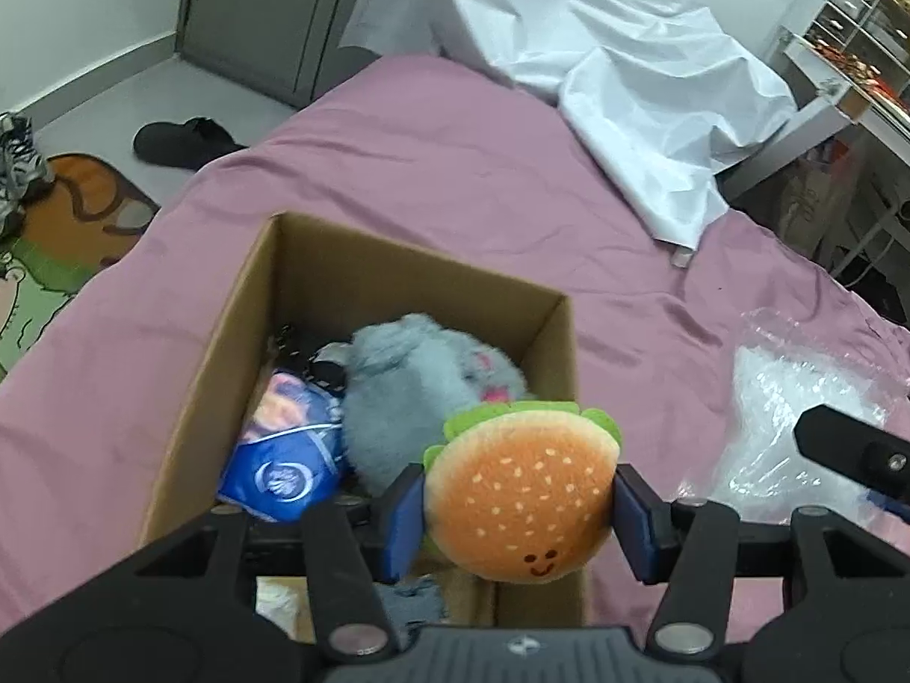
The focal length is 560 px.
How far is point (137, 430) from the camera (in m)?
0.23
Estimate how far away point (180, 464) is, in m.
0.17
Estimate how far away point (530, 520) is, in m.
0.13
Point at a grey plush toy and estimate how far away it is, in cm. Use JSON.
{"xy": [423, 391], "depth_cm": 22.8}
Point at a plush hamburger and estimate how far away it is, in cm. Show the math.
Location: (524, 492)
Endpoints: (514, 584), (524, 399)
Apparent span = sqrt((524 - 514)^2 + (584 - 399)^2) = 185 px
Physical span: about 4.6 cm
Depth = focal length * physical span / apparent span = 560 * 4.6 / 185 = 13.9 cm
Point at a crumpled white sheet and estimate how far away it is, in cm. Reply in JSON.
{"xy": [603, 39], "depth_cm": 70.1}
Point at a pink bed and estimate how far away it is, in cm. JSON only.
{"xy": [416, 167], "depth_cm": 45.2}
